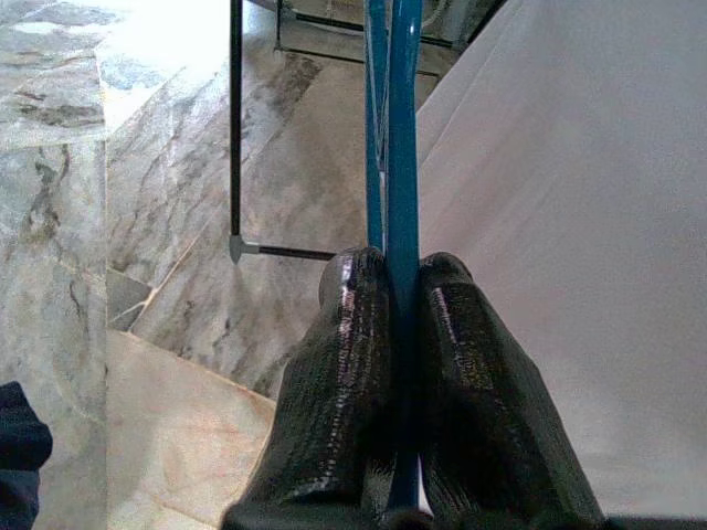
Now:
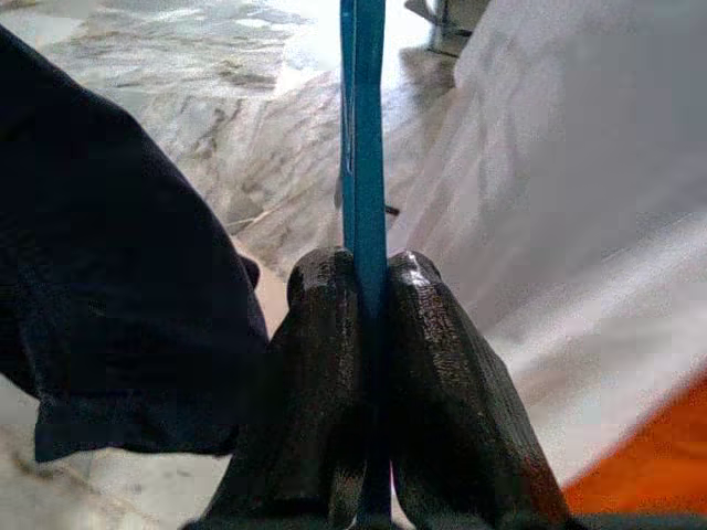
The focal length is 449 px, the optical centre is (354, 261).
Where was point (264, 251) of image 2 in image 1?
[171, 338]
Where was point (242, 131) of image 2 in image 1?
[85, 190]
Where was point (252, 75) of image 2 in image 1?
[67, 107]
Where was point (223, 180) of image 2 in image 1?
[85, 262]
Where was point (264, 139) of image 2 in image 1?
[118, 194]
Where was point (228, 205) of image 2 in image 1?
[105, 294]
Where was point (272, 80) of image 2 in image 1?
[97, 109]
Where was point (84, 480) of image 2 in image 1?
out of view
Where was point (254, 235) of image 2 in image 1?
[152, 322]
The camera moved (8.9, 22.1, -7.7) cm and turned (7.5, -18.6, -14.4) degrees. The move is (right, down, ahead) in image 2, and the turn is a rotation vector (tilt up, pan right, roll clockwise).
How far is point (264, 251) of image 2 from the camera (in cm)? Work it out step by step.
In image 1: (171, 338)
Lens distortion: small
Without the rotation = (171, 338) rotated by (-7.5, 18.6, 14.4) degrees = (303, 363)
Shift in y = 363 - 251 = 112 px
Pixels from centre = 363 - 261 = 102 px
Depth = (focal length * move down - pixels from centre * move ahead) / shift = (449 * 22.1 - 102 * (-7.7)) / 112 = (9922.9 - (-785.4)) / 112 = 10708.3 / 112 = 95.6 cm
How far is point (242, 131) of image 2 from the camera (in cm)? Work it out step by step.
In image 1: (85, 190)
Lens distortion: small
Without the rotation = (85, 190) rotated by (-7.5, 18.6, 14.4) degrees = (272, 215)
Shift in y = 215 - 131 = 84 px
Pixels from centre = 215 - 261 = -46 px
Depth = (focal length * move down - pixels from centre * move ahead) / shift = (449 * 22.1 - (-46) * (-7.7)) / 84 = (9922.9 - 354.2) / 84 = 9568.7 / 84 = 113.9 cm
